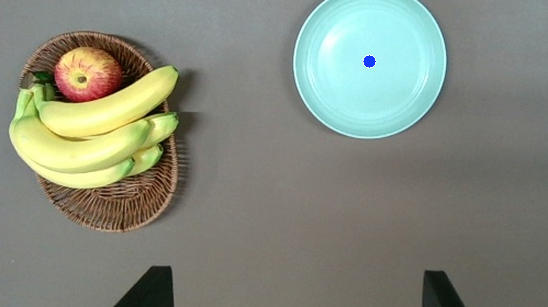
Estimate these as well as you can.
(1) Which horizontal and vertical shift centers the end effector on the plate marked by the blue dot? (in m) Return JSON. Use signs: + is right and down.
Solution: {"right_m": 0.069, "down_m": -0.123}
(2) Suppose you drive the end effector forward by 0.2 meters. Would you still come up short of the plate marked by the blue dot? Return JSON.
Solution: {"estimate": true}
